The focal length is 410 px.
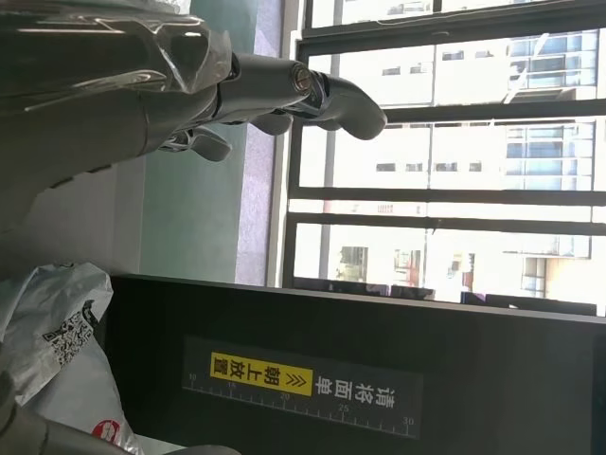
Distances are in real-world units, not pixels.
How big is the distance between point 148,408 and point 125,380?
0.109 ft

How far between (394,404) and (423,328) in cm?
5.9

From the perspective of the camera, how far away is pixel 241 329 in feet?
1.091

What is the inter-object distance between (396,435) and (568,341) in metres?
0.129

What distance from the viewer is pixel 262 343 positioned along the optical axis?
327 mm

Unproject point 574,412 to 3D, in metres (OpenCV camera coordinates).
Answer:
(0.169, 0.116, 0.263)

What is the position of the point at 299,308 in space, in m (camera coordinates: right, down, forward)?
(-0.003, 0.063, 0.319)

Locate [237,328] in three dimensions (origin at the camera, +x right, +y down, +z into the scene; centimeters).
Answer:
(-5.4, 8.3, 33.4)

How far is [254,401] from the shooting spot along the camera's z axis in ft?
1.071

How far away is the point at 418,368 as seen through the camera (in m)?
0.292

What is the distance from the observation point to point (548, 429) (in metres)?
0.266

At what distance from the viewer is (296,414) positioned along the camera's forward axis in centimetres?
31.5

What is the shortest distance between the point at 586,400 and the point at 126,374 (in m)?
0.353

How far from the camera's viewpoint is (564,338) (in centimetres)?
26.7

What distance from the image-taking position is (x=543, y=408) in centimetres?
26.8

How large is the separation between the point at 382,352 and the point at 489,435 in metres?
0.085

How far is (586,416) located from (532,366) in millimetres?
40

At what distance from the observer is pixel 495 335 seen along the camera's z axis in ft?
0.915
